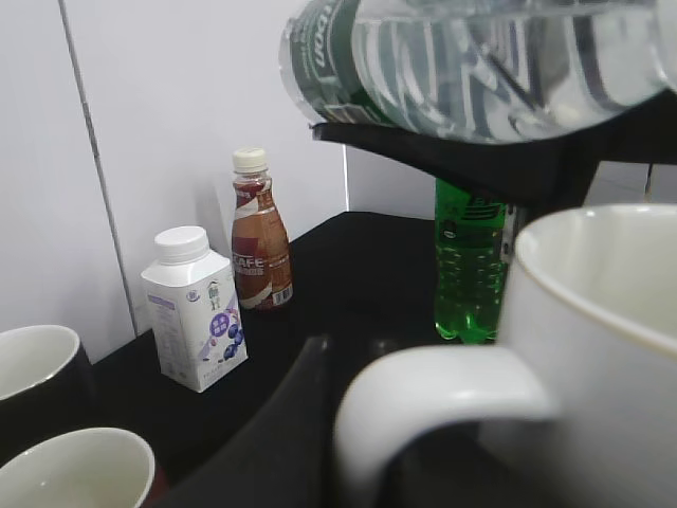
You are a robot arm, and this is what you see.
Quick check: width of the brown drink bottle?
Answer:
Roughly 0.052 m
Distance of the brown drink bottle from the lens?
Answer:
Roughly 0.509 m
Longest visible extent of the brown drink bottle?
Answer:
Roughly 0.160 m
